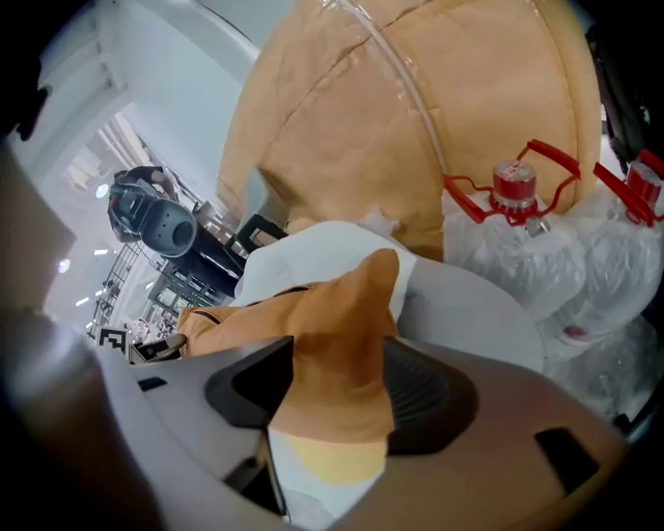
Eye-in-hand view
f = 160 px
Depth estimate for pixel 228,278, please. 44.5 inches
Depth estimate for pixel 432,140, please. 10.7 inches
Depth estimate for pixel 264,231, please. 20.4 inches
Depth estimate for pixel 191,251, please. 35.8 inches
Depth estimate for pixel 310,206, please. 28.3 inches
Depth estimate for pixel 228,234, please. 58.0 inches
